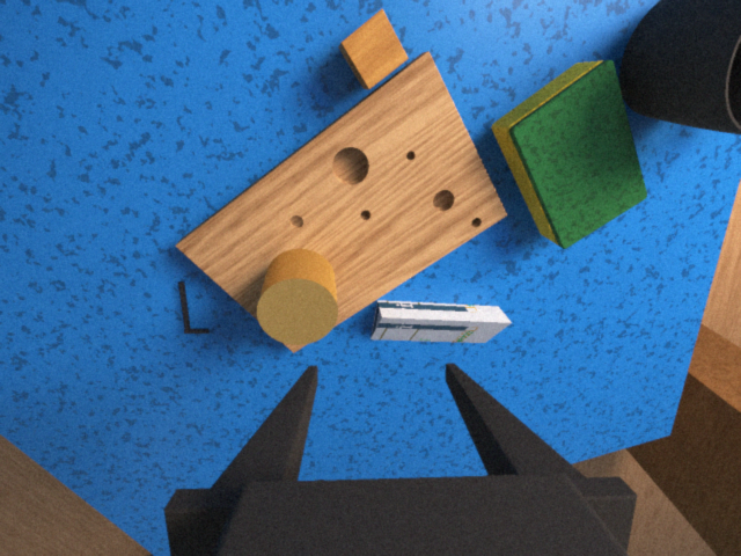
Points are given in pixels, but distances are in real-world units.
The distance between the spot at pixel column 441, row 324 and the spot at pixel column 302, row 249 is 0.14 m.
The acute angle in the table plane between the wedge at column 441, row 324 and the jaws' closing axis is 8 deg.
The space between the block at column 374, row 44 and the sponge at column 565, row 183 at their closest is 0.08 m.
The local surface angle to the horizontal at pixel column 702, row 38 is 88 deg.
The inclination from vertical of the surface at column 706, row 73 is 1 deg.
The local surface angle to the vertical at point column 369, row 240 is 90 deg.
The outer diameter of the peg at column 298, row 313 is 0.05 m.
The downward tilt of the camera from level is 60 deg.
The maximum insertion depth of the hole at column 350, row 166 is 0.01 m.
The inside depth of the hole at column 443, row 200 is 0.01 m.
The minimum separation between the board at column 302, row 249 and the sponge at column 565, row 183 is 0.02 m.
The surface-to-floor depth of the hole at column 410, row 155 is 0.01 m.
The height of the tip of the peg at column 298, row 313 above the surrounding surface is 0.05 m.
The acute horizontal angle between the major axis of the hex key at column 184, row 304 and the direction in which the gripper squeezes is 83 deg.
